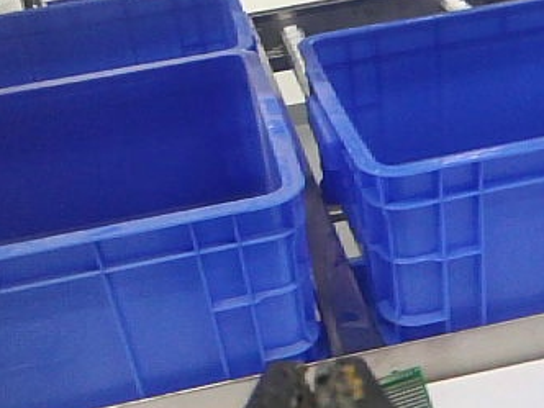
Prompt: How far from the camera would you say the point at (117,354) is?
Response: The point at (117,354) sits about 58.1 centimeters away.

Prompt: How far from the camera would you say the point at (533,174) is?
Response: The point at (533,174) sits about 55.1 centimeters away.

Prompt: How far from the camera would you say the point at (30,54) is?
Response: The point at (30,54) sits about 107.6 centimeters away.

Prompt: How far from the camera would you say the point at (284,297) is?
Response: The point at (284,297) sits about 57.5 centimeters away.

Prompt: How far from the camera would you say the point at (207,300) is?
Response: The point at (207,300) sits about 56.6 centimeters away.

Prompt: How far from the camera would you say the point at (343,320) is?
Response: The point at (343,320) sits about 63.4 centimeters away.

